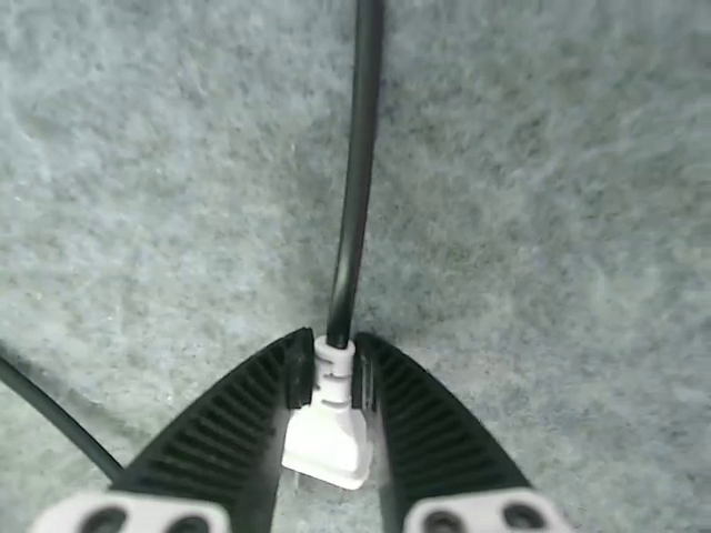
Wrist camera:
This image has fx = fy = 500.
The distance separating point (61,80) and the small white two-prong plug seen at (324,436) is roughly 10.4 centimetres.
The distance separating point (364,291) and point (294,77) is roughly 5.3 centimetres.
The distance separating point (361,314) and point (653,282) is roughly 7.0 centimetres.
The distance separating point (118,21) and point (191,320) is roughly 7.2 centimetres.
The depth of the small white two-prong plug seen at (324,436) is 12.7 centimetres.
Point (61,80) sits 11.4 centimetres from the camera.
